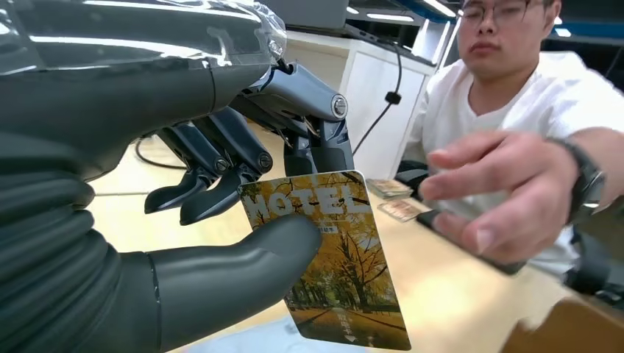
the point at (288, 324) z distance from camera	21.7 centimeters
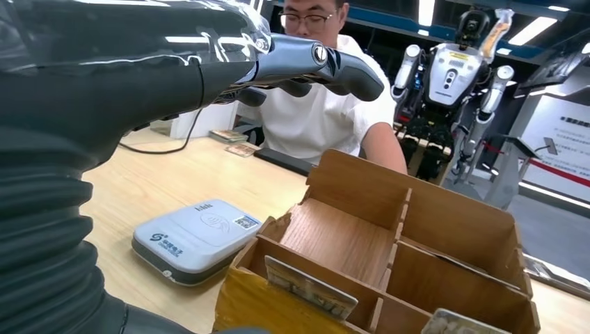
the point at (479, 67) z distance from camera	182.8 centimeters
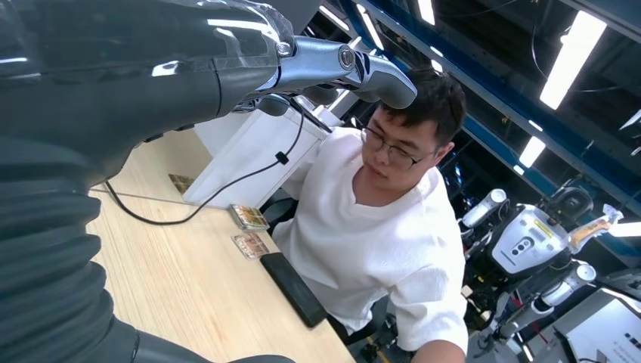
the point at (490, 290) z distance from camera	188.5 centimeters
